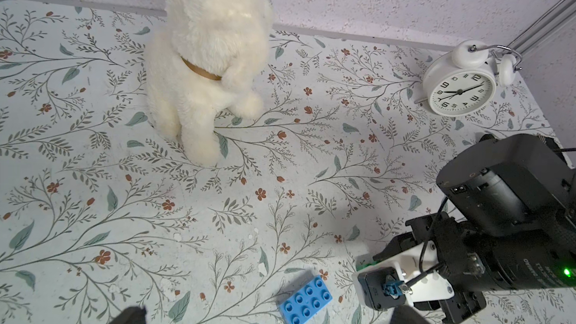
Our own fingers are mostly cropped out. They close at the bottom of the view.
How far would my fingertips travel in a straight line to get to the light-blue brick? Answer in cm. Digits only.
24.4
